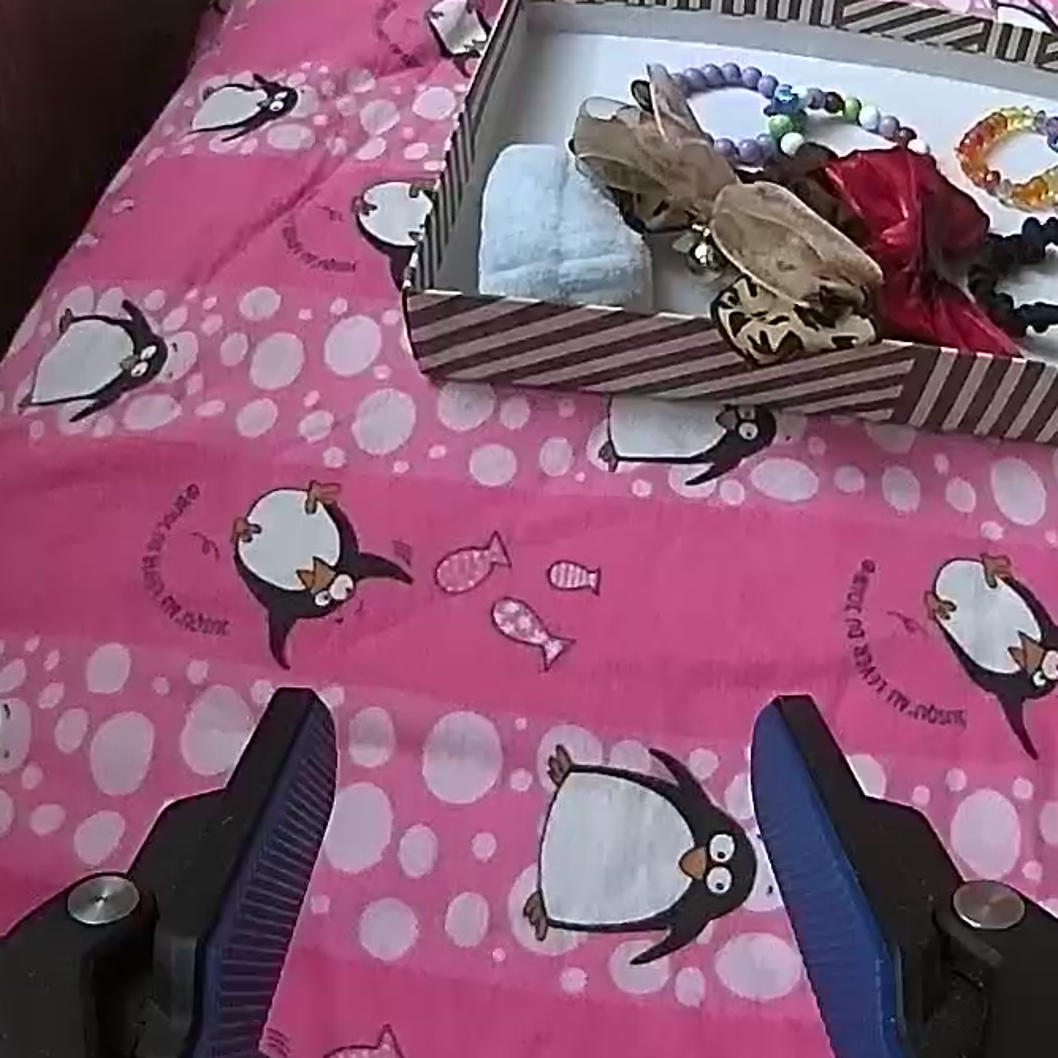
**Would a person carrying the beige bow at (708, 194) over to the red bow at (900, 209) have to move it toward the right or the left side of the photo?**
right

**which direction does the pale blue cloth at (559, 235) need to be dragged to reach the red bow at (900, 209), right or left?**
right

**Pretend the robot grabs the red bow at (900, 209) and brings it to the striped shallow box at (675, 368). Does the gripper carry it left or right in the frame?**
left

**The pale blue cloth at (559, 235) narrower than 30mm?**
no

